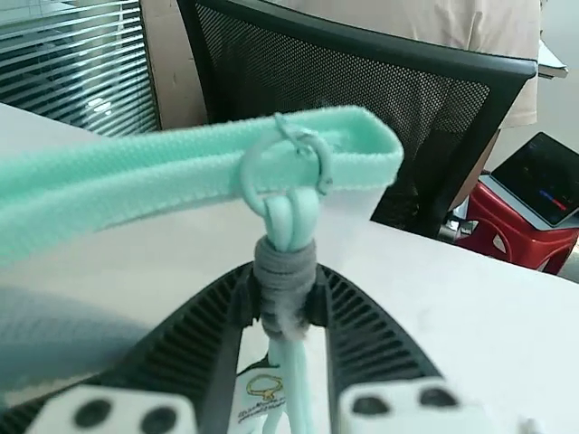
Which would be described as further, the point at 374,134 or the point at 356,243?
the point at 356,243

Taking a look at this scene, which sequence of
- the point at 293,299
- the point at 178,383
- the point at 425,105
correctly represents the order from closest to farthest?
1. the point at 178,383
2. the point at 293,299
3. the point at 425,105

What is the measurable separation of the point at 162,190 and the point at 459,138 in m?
0.480

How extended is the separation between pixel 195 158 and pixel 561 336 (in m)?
0.402

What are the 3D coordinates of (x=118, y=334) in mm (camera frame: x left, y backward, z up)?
(128, -292, -83)

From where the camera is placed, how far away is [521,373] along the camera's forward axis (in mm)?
334

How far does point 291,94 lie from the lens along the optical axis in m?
0.547

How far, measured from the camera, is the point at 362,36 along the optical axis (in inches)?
17.65

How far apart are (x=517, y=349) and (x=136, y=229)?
0.359 metres

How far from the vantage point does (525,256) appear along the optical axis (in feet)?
3.581

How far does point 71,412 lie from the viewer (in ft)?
0.239

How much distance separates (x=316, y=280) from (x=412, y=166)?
0.463m

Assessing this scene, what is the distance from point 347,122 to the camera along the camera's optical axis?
13.1cm

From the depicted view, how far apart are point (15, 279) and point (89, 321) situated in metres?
0.073

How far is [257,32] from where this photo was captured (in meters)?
0.507

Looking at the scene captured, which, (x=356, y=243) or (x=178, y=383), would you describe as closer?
(x=178, y=383)

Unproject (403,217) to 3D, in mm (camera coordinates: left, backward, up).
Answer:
(-165, -643, 0)

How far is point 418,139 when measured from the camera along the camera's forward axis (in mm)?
525

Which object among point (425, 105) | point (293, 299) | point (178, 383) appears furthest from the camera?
point (425, 105)

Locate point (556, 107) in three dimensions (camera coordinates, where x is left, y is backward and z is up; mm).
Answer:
(-1110, -1757, 474)

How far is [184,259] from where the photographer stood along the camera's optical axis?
36.7 cm

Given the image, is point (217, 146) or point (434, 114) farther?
point (434, 114)
